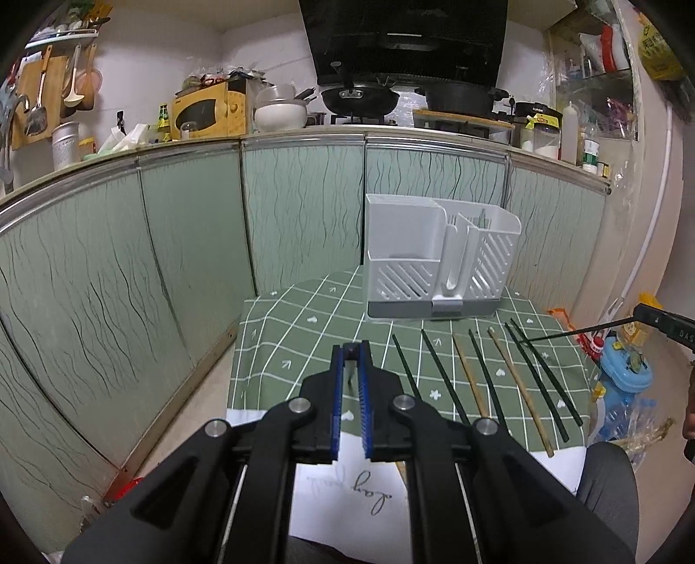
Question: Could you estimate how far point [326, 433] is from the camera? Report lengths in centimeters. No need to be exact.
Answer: 7 centimeters

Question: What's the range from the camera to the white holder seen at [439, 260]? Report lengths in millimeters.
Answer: 368 millimeters

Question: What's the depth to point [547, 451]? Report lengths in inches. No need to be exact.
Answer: 8 inches

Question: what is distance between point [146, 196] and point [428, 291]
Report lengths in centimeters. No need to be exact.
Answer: 67 centimeters

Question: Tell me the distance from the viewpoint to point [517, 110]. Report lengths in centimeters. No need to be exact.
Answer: 82 centimeters

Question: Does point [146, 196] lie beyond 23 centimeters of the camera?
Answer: yes

